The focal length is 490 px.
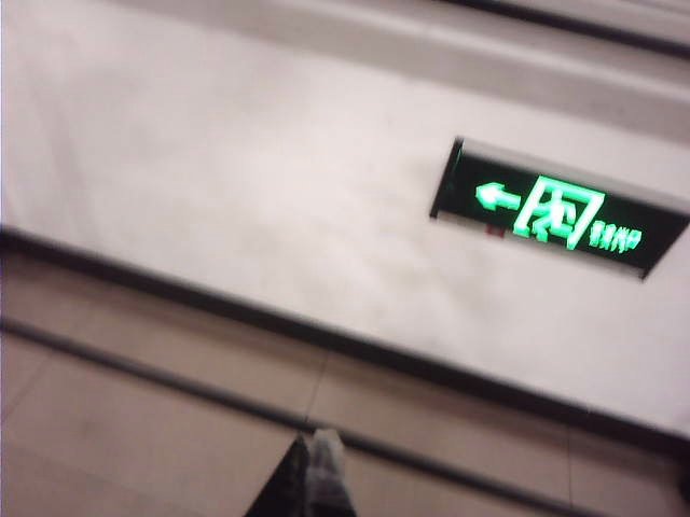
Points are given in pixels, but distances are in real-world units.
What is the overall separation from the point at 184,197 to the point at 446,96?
0.572 m

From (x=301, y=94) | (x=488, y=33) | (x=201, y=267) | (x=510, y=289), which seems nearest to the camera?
(x=488, y=33)

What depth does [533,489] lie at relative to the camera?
3.547 feet

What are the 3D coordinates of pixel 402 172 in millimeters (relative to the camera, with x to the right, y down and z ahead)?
(87, -142, 827)

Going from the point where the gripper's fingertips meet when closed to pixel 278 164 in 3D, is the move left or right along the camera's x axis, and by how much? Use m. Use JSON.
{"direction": "left", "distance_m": 0.122}

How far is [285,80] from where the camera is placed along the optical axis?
0.767 metres

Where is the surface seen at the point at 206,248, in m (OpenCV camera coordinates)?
(-0.325, -0.019, 1.101)

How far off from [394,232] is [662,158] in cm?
43.5

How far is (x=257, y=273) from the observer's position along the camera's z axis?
3.648ft

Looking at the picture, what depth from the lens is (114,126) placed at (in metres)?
0.928

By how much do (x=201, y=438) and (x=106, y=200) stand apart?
0.561m

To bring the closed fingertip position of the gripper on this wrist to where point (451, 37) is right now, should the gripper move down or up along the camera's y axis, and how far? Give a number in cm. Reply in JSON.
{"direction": "up", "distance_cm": 33.2}

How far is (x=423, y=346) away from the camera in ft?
3.731

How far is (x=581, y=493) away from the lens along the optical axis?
1.086 m

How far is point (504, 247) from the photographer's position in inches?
34.55

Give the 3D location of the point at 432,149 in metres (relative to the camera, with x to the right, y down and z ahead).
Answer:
(0.130, -0.172, 0.781)

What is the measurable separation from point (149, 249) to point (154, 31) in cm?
53.9

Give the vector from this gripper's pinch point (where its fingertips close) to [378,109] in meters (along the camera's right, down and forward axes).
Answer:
(0.052, -0.266, 0.663)

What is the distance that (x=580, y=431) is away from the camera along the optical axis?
1.186 m

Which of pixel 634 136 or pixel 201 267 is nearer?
pixel 634 136

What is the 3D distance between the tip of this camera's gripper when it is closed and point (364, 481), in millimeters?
1050

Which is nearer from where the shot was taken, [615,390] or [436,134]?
[436,134]

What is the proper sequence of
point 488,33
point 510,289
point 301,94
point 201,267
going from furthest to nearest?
point 201,267
point 510,289
point 301,94
point 488,33

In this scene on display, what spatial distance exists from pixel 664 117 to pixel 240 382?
3.221 ft

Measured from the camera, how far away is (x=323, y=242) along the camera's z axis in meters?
0.990

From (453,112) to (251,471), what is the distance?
2.676 feet

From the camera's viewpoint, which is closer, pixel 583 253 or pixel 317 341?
pixel 583 253
